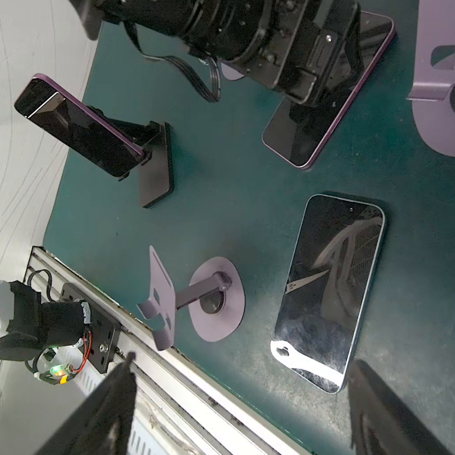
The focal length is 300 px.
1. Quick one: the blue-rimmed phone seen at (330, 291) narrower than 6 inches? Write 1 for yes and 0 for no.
1
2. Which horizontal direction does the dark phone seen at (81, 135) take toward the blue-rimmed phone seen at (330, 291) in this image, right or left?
right
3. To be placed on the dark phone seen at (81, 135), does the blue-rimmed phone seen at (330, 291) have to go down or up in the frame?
up
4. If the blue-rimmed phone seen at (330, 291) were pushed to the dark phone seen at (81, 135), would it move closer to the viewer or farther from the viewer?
farther
